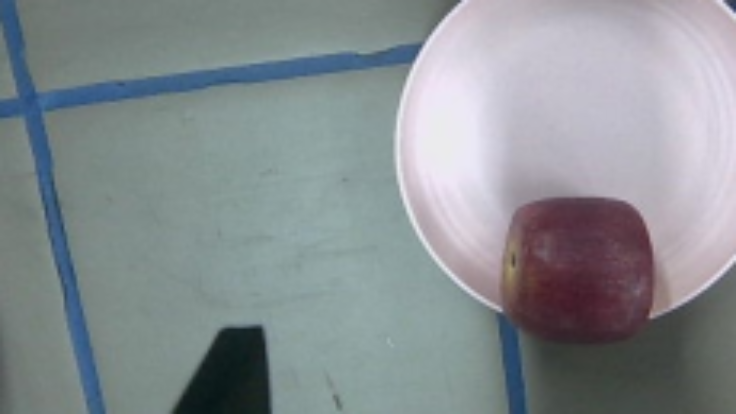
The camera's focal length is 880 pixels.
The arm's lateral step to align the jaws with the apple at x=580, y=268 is 3.5 cm to the right.
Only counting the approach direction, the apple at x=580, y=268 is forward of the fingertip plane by 23.6 cm.
